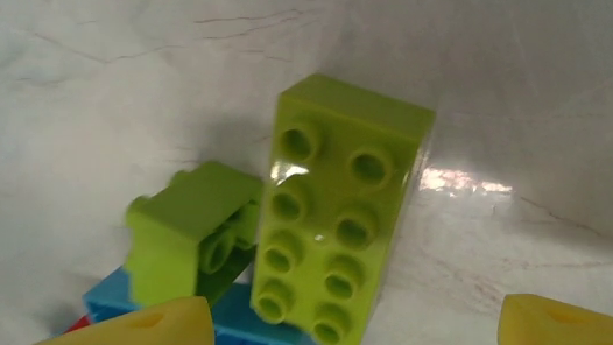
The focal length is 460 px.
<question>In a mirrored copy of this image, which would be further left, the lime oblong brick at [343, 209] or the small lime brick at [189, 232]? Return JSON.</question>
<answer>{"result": "the lime oblong brick"}</answer>
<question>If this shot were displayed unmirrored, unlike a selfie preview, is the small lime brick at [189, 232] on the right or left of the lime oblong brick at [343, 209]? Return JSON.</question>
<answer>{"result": "left"}</answer>
